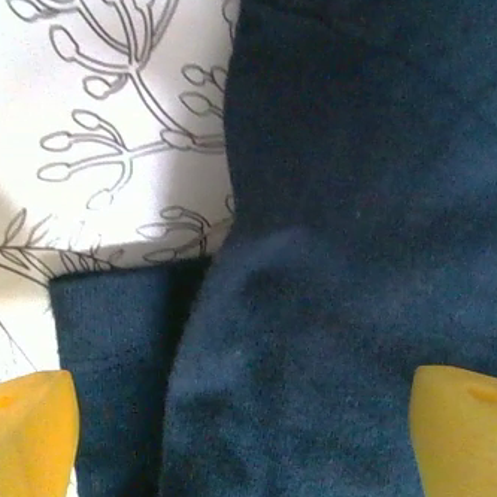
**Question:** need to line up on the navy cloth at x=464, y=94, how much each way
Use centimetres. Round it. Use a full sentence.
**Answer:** For a straight-on approach to the navy cloth at x=464, y=94, shift the end effector 4 cm to the right and 4 cm up.

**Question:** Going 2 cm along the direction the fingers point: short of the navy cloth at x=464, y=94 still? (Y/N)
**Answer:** Y

